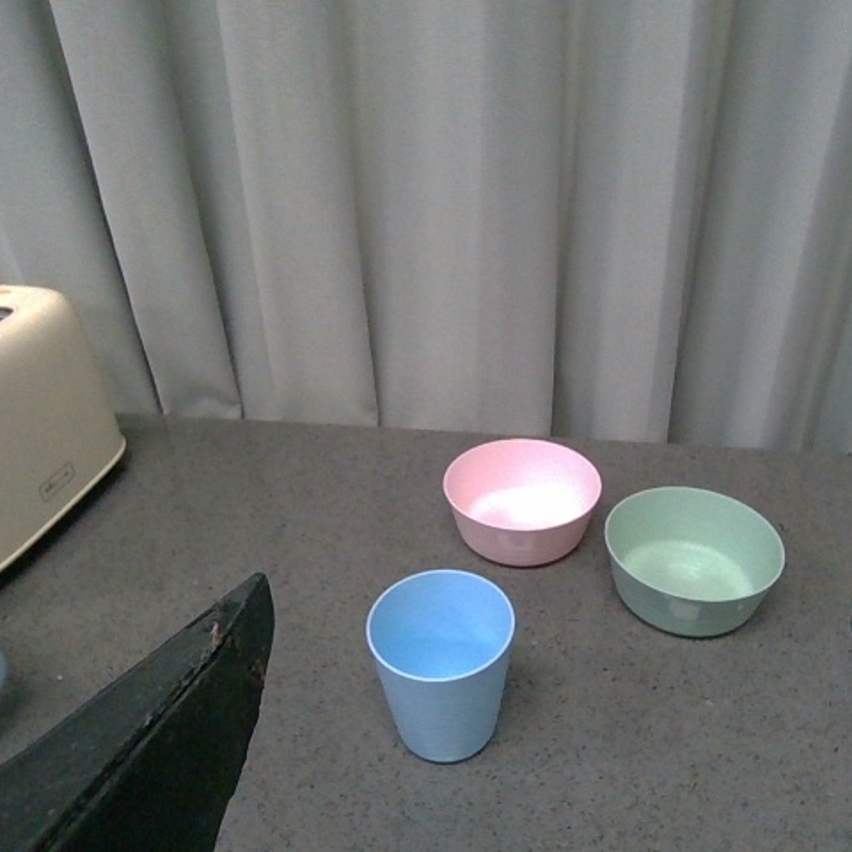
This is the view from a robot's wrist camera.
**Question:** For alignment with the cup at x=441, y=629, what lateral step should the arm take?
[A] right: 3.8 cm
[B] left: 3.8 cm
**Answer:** B

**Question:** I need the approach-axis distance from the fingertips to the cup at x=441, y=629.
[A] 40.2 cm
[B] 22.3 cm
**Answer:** B

